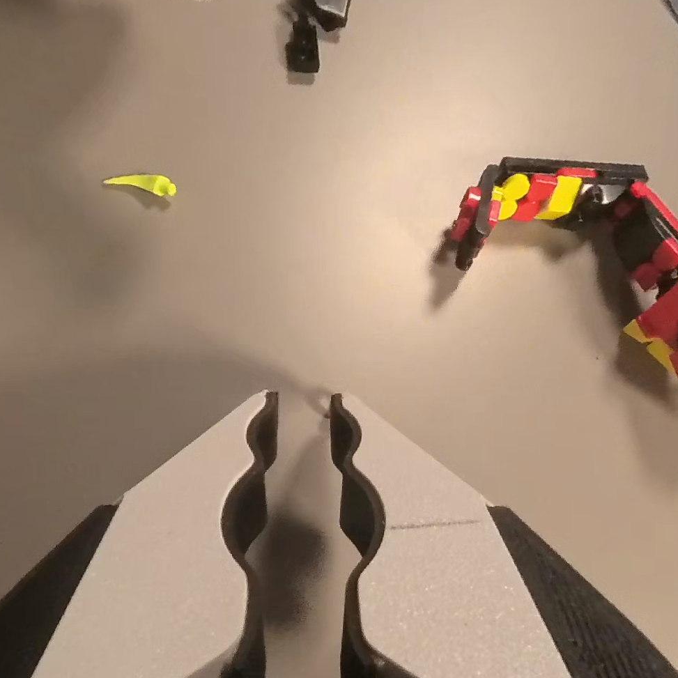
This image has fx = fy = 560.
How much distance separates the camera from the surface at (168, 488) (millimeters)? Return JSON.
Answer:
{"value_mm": 95}
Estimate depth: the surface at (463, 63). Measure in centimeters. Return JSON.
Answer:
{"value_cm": 22.5}
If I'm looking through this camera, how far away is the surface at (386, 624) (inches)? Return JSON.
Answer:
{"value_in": 2.7}
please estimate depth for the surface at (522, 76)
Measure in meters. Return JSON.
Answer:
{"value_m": 0.228}
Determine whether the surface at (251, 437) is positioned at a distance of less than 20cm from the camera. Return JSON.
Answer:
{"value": true}
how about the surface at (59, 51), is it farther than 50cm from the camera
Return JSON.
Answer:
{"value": false}
